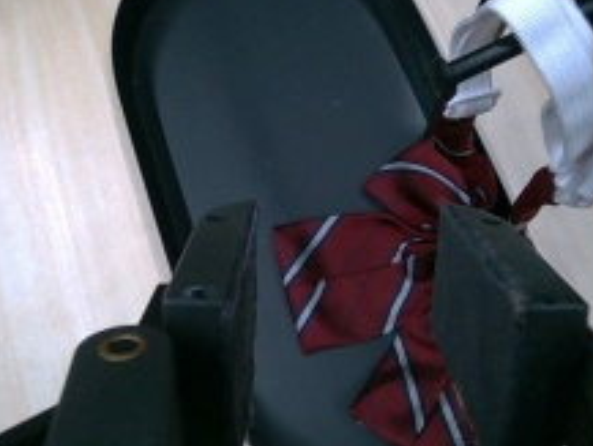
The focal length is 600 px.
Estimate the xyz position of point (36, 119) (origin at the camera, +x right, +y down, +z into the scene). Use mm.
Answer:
(-143, -57, 324)

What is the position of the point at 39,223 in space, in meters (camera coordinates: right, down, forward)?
(-0.135, 0.000, 0.311)

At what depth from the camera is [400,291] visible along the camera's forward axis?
0.954 feet

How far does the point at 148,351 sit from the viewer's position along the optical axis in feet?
0.22

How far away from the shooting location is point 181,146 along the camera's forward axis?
315mm

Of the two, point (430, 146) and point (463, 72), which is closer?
point (463, 72)

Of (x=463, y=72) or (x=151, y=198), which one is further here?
(x=151, y=198)

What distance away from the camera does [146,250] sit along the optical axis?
1.004 feet

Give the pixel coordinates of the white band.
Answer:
(561, 56)

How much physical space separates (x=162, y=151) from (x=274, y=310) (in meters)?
0.10

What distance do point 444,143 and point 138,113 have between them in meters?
0.16

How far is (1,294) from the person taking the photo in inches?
11.94

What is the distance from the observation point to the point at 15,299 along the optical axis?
30.3 cm

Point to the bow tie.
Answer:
(400,236)

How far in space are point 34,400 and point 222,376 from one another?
0.847ft

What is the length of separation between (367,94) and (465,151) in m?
0.07

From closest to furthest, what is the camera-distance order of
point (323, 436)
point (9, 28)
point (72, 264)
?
point (323, 436)
point (72, 264)
point (9, 28)

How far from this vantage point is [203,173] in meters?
0.31

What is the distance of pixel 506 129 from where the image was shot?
0.31m
